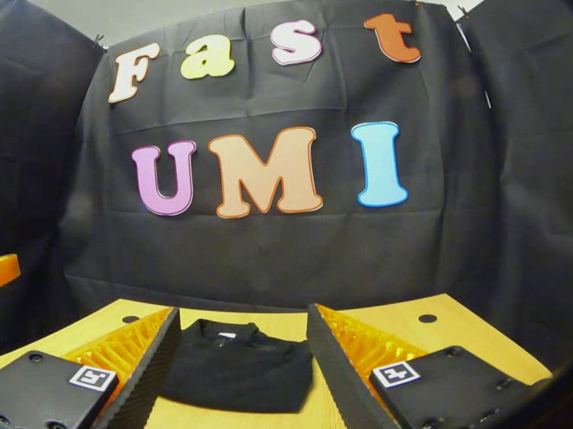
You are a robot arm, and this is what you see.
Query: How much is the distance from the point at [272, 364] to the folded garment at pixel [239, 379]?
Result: about 8.4 centimetres
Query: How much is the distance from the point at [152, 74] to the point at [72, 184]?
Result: about 68.5 centimetres
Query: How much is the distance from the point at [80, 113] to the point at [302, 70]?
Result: about 108.0 centimetres
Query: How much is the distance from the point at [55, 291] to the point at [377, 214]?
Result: about 139.8 centimetres
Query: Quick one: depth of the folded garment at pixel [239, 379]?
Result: about 44.4 centimetres
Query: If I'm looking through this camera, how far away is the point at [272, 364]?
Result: about 50.2 centimetres
